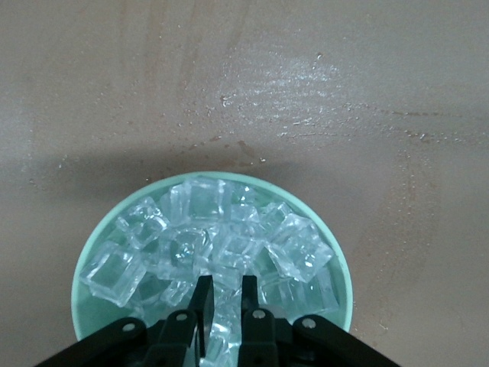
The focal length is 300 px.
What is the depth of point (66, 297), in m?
0.194
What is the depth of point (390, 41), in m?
0.175
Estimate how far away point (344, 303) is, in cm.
14.1
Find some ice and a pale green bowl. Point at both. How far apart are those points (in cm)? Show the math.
Ice: at (112, 275), depth ≈ 14.5 cm
Pale green bowl: at (92, 313), depth ≈ 14.5 cm
Offset in the image plane ≈ 2.1 cm
Depth offset = 14.5 - 14.5 = 0.0 cm
Distance = √(offset in the image plane² + depth offset²) = √(2.1² + 0.0²) = 2.1 cm
